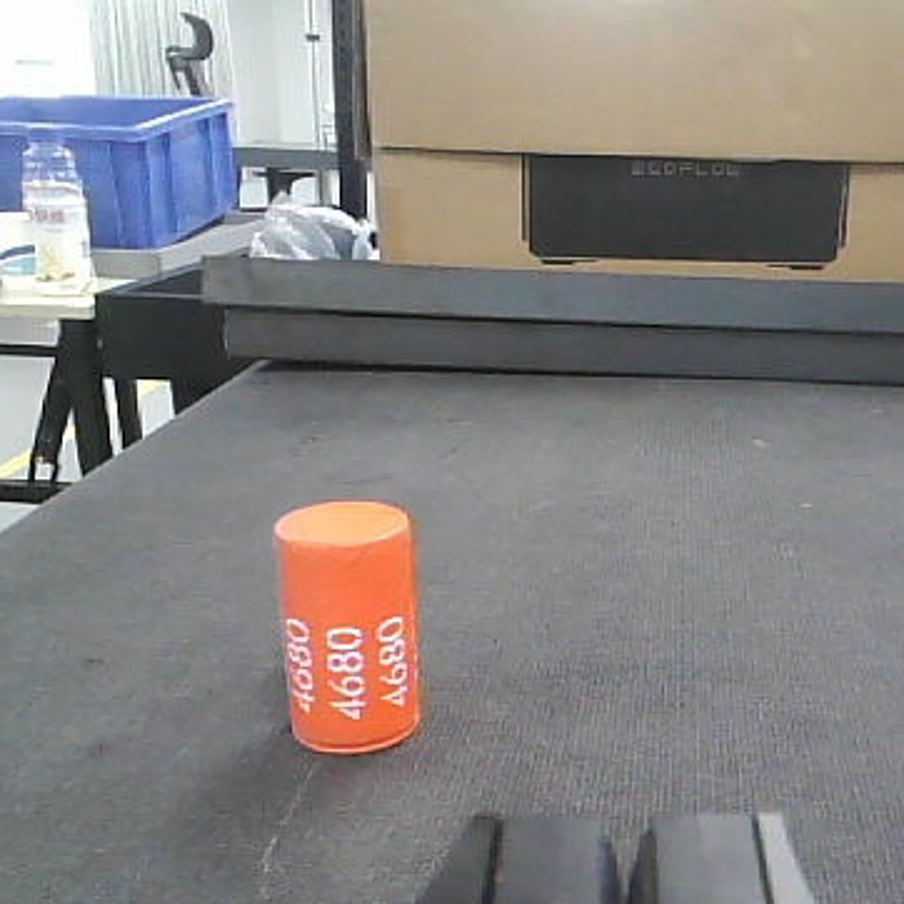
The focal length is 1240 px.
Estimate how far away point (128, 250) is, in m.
1.53
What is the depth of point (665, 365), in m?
0.95
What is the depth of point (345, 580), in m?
0.41
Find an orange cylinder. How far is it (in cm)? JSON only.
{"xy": [343, 625], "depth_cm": 41.6}
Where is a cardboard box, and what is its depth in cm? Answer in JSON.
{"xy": [682, 126], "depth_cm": 90.7}
